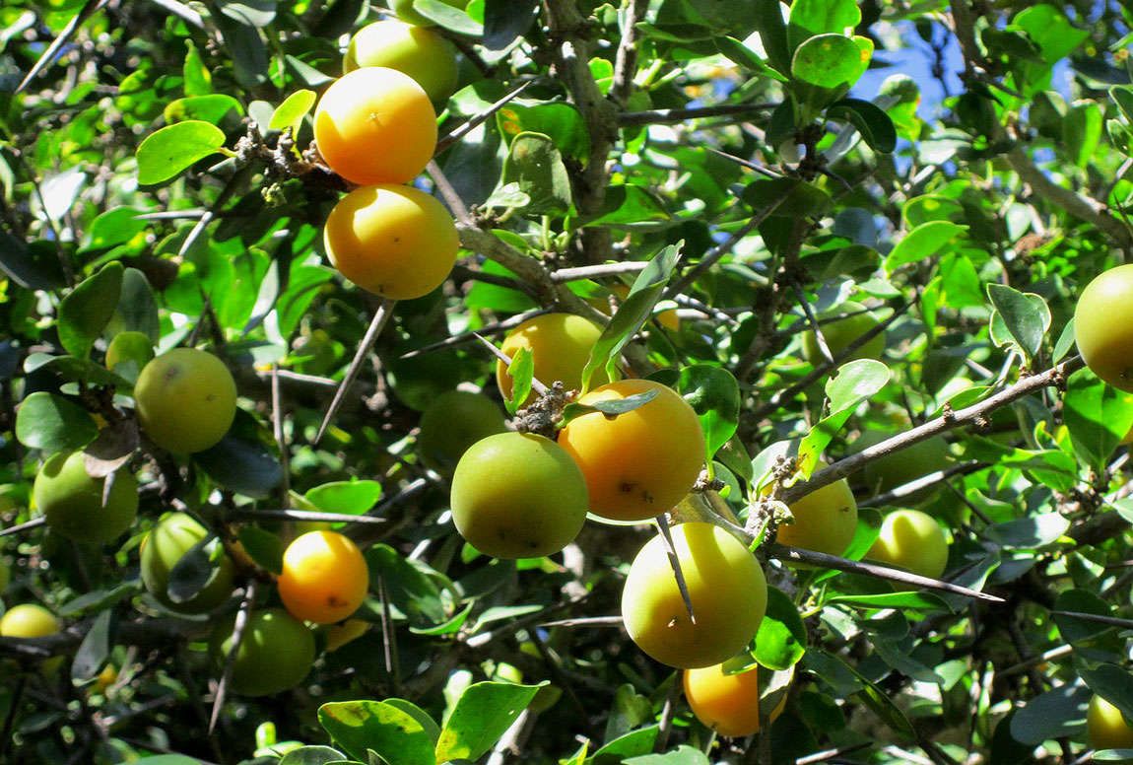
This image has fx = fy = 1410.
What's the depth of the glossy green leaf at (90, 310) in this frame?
44.4 cm

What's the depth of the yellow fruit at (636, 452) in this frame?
33.2 cm

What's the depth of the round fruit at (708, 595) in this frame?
33.6 cm

